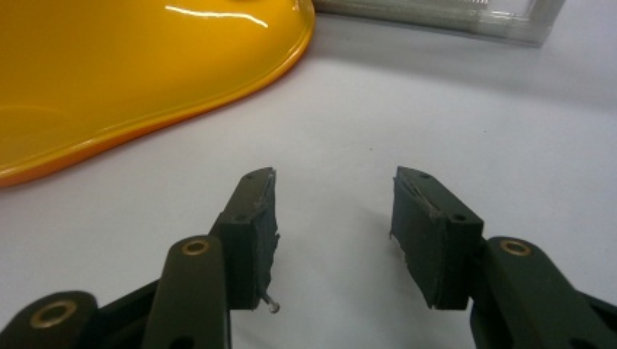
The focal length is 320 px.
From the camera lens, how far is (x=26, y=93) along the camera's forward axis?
0.596 ft

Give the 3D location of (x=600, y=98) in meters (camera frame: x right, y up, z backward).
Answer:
(0.129, 0.034, -0.139)

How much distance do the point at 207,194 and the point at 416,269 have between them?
95 millimetres

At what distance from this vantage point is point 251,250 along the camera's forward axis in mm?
70

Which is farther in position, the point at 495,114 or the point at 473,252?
the point at 495,114

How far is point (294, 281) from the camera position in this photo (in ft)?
0.370

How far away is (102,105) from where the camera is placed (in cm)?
17.9

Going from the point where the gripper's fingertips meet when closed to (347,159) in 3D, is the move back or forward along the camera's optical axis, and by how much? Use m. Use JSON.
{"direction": "forward", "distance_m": 0.027}

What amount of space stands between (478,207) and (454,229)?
6.2 cm

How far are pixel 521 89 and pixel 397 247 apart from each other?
101 millimetres

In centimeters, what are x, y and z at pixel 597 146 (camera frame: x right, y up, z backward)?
(11.6, 1.1, -12.6)

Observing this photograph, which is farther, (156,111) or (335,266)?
(156,111)

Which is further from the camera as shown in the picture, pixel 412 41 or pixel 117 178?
pixel 412 41

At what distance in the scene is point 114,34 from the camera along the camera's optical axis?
192 millimetres

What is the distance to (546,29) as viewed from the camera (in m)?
0.156

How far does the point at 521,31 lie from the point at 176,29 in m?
0.197

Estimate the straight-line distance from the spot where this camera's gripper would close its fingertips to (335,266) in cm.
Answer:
2.7

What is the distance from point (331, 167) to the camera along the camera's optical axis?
13.8 cm

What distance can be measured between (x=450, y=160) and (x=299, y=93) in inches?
3.25

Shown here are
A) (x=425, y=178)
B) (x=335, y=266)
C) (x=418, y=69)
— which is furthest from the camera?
(x=418, y=69)

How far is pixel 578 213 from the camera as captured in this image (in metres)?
0.112

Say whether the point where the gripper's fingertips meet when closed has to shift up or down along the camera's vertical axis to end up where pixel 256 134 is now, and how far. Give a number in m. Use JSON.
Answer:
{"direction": "up", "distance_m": 0.026}

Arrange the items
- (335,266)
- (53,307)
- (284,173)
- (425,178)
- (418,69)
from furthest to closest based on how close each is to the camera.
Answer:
(418,69)
(284,173)
(335,266)
(425,178)
(53,307)

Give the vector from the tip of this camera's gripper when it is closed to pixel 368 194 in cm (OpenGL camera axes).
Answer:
(1.6, -0.2, -1.6)

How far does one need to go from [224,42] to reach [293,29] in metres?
0.043

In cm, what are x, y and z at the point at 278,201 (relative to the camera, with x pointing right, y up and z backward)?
(-1.2, -1.1, -13.3)

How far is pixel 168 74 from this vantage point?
18.6 cm
